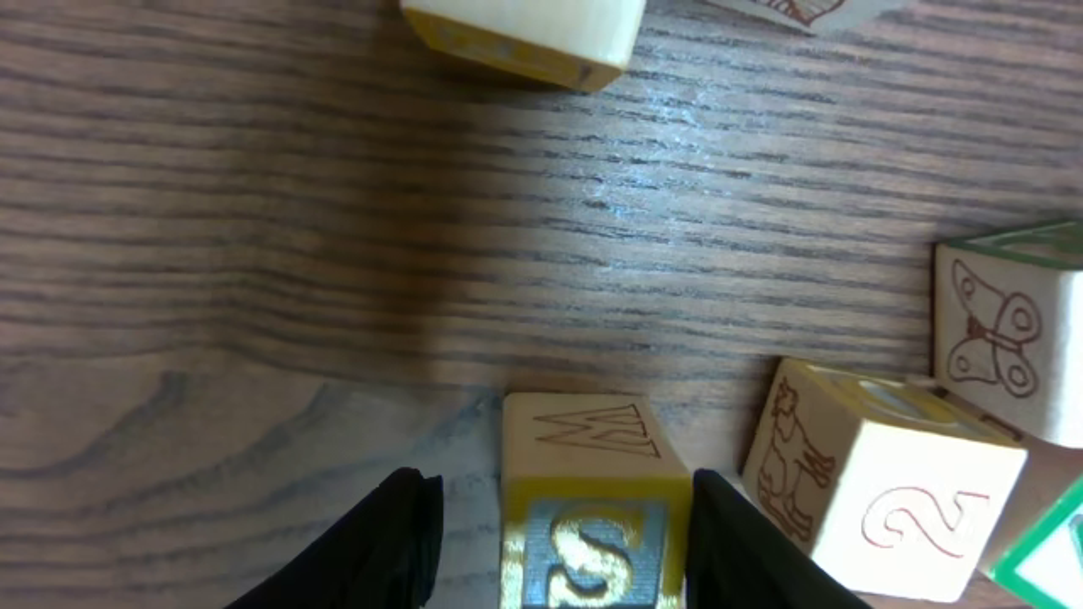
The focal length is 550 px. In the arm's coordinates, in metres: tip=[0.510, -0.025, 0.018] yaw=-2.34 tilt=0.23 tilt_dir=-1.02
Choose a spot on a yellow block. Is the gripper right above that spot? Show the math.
Yellow block: at (582, 444)
Where the gripper would land: (537, 500)
Gap right in the image ≈ 0.008 m
Gap up in the image ≈ 0.010 m
Image right, in the arm's axes = (cos(yaw), sin(yaw)) = (cos(-2.34), sin(-2.34)) = (-0.696, -0.718)
Image up, in the arm's axes = (-sin(yaw), cos(yaw)) = (0.718, -0.696)
Move = gap right × image right + gap up × image up = 0.008 × (-0.696, -0.718) + 0.010 × (0.718, -0.696) = (0.002, -0.013) m
New position = tip + move = (0.510, -0.025) + (0.002, -0.013) = (0.512, -0.038) m
Distance to move = √(0.002² + (-0.013)²) = 0.013 m
Lined up (within 0.02 m)? 0.013 < 0.02, so yes
